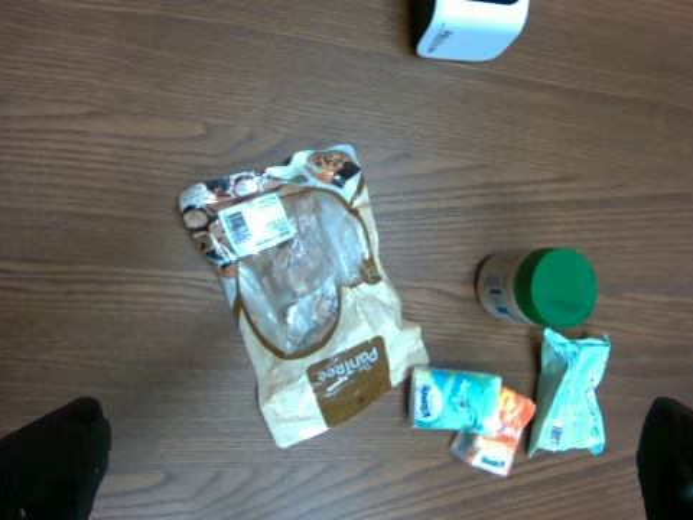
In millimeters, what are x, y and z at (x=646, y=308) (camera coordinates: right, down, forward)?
(327, 53, 508)

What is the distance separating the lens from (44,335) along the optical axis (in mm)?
353

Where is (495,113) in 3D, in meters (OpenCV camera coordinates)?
(0.148, -0.146, 0.465)

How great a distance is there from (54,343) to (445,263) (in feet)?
1.10

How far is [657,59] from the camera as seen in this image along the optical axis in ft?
1.72

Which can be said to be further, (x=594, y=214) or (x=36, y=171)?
(x=594, y=214)

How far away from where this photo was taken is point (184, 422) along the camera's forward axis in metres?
0.38

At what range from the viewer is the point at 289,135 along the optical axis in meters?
0.41

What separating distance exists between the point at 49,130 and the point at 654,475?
419mm

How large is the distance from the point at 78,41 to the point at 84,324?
0.22 meters

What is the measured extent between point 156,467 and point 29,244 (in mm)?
199

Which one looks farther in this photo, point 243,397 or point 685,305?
point 685,305

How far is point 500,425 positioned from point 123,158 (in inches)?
15.53

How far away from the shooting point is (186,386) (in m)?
0.38

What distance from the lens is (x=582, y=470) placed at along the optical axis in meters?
0.48

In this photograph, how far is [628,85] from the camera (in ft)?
1.68

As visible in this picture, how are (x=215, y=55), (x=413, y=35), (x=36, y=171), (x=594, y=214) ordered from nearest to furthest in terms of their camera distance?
(x=36, y=171), (x=215, y=55), (x=413, y=35), (x=594, y=214)

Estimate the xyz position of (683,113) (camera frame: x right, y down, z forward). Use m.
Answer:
(0.386, -0.168, 0.532)

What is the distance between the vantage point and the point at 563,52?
19.29 inches

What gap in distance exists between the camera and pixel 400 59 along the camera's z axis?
1.443ft

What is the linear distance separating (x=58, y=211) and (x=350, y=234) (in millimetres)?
228

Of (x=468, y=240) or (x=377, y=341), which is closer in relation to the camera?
(x=377, y=341)

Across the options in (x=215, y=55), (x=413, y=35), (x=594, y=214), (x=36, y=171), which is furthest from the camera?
(x=594, y=214)
